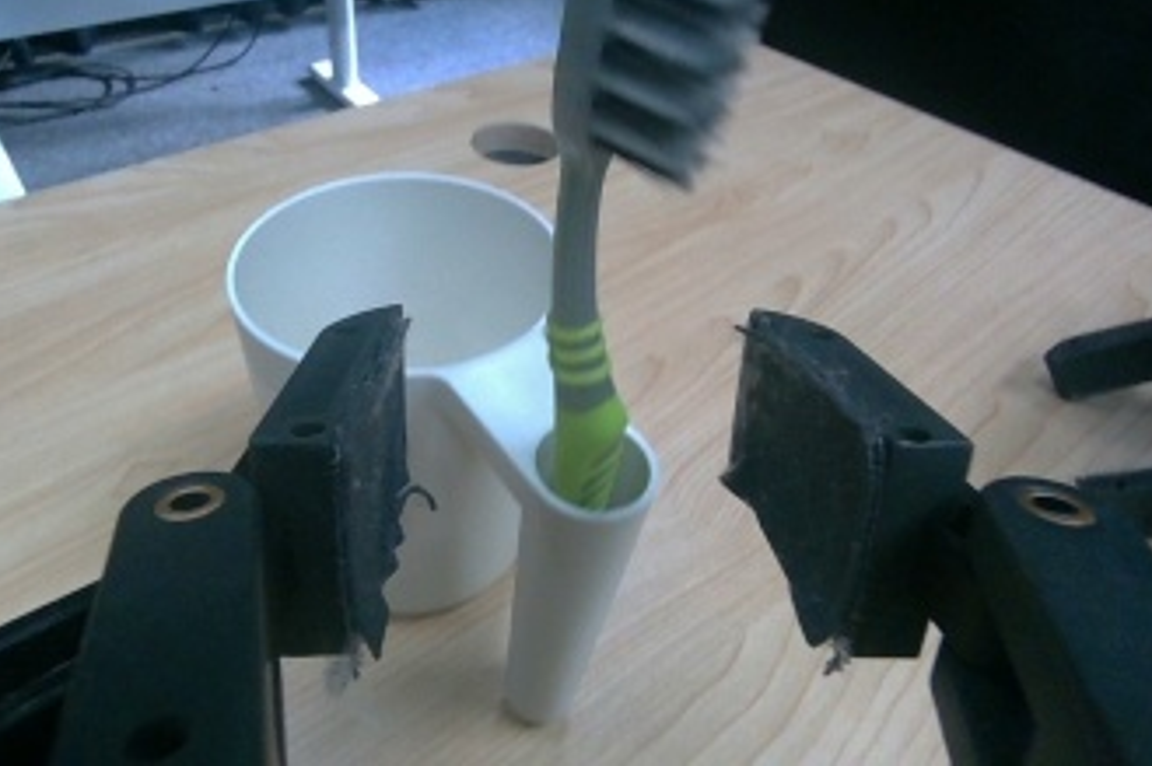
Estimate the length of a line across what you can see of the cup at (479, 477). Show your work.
Real size ≈ 13.3 cm
Edge pixels: (344, 181), (575, 687)
Size in the image = √((575 - 344)² + (687 - 181)²) = 556 px
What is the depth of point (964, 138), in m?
0.464
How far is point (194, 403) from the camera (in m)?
0.263
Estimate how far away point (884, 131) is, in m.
0.462
